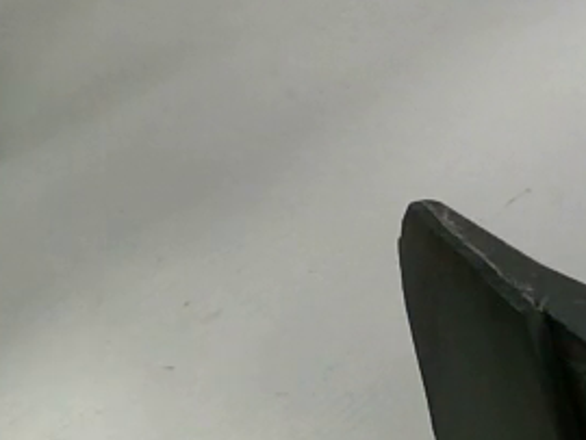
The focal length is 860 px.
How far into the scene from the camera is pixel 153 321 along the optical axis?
0.443 metres

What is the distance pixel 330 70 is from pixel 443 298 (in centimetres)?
46.1

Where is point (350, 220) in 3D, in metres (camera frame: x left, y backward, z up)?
(-0.032, -0.504, 0.001)

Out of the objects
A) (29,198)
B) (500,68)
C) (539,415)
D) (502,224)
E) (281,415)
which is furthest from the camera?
(500,68)

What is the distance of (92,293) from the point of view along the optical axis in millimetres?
447

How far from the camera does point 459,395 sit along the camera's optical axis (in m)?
0.123

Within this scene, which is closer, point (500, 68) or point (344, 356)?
point (344, 356)

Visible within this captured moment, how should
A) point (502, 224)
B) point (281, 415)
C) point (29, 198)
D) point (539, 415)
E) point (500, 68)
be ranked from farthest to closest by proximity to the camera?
1. point (500, 68)
2. point (502, 224)
3. point (29, 198)
4. point (281, 415)
5. point (539, 415)

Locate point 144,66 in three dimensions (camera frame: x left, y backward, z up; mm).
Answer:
(98, -552, 102)

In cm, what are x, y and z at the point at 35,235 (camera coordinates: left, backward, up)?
(14.2, -46.2, -0.9)

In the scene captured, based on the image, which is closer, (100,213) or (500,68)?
(100,213)

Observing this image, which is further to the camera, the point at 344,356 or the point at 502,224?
the point at 502,224

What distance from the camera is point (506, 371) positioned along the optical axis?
104 mm

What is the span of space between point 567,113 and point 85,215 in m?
0.326

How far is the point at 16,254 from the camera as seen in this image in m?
0.452

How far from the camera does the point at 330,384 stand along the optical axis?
44.0 cm

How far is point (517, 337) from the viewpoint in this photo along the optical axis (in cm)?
10.0

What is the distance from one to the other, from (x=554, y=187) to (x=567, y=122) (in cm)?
6.2

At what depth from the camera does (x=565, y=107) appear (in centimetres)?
59.0

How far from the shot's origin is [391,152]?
1.772ft

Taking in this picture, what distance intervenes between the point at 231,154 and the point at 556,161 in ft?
0.677

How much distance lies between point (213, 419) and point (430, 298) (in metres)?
0.301

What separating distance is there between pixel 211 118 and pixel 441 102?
0.508 feet
